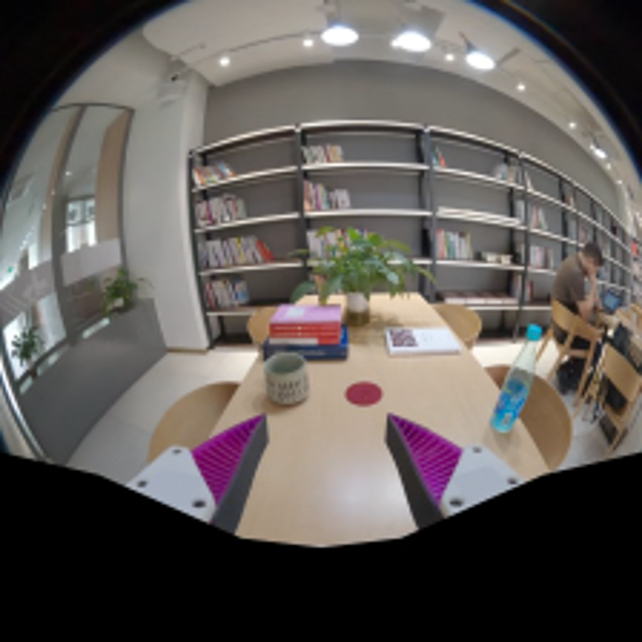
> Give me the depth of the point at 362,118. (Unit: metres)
About 1.770 m.
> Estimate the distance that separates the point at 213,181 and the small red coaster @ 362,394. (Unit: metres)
About 2.252 m.
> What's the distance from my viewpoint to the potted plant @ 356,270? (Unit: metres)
About 0.795 m.
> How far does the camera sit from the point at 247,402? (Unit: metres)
About 0.560 m.
